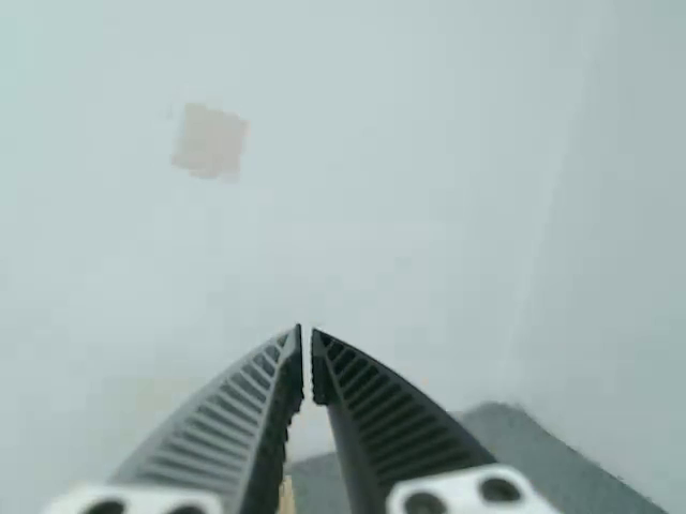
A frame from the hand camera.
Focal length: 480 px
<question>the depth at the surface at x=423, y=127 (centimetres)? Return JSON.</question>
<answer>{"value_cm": 52.9}</answer>
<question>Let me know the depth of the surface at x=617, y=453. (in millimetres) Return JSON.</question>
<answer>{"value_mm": 651}</answer>
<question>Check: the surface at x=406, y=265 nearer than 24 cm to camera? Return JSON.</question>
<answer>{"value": false}</answer>
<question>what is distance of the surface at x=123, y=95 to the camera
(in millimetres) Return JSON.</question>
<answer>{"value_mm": 358}</answer>
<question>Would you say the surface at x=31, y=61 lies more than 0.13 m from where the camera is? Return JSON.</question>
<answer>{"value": true}</answer>
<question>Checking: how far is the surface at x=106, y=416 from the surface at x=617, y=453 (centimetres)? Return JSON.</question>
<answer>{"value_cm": 63.2}</answer>
